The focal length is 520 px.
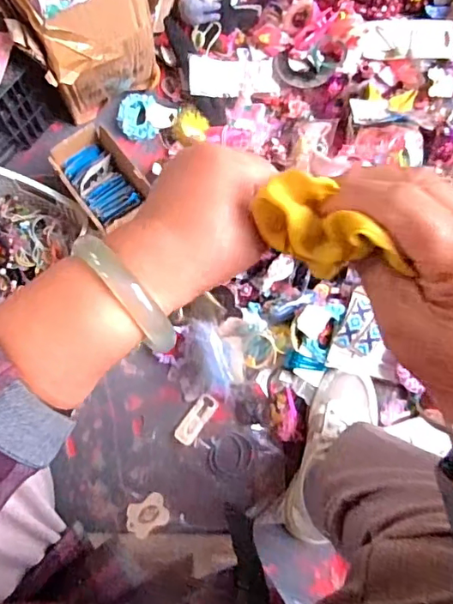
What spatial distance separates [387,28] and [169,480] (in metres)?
0.762

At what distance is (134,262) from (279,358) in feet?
1.720

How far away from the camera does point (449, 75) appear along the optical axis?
81.9 cm

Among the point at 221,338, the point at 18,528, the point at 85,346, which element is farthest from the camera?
the point at 221,338

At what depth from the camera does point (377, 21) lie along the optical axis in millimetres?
810

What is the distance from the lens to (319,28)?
2.544 feet

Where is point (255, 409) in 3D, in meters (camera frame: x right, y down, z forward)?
(0.036, 0.148, 0.777)

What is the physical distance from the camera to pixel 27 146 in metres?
0.786

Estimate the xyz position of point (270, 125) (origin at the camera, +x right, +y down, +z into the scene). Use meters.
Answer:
(0.070, -0.288, 0.826)

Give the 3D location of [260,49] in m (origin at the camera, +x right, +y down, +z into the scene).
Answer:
(0.055, -0.416, 0.816)

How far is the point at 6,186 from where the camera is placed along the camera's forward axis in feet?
2.461

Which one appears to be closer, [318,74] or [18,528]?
[18,528]

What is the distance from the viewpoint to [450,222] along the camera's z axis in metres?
0.221

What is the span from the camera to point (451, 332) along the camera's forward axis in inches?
9.19

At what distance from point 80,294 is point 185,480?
0.584 meters

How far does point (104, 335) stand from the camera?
252mm

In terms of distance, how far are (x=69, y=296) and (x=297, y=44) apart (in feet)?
2.332

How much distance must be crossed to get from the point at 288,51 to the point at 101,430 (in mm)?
653

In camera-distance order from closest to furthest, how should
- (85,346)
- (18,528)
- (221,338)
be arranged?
(85,346) < (18,528) < (221,338)

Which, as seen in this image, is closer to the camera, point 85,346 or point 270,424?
point 85,346

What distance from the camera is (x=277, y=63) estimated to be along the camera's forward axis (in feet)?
2.644

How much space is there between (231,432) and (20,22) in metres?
0.628

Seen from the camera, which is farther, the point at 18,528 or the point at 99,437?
the point at 99,437
